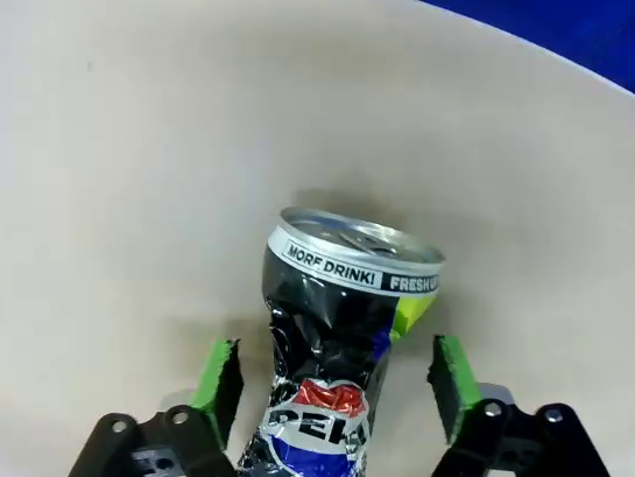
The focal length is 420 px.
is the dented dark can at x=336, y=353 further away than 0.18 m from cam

Nope

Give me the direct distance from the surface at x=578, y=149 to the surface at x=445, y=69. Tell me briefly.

Best guess: 0.070 m.

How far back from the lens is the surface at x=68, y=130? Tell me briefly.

Its depth is about 0.146 m.

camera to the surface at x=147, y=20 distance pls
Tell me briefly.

Its depth is about 0.139 m.

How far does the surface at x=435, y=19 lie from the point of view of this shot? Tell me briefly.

The surface at x=435, y=19 sits about 0.143 m away.

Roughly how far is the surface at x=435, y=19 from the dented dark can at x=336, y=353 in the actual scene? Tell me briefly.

The distance is about 0.127 m.

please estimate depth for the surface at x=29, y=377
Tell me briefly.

Its depth is about 0.171 m.

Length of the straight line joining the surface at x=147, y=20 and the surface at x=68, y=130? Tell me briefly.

Looks like 0.054 m.

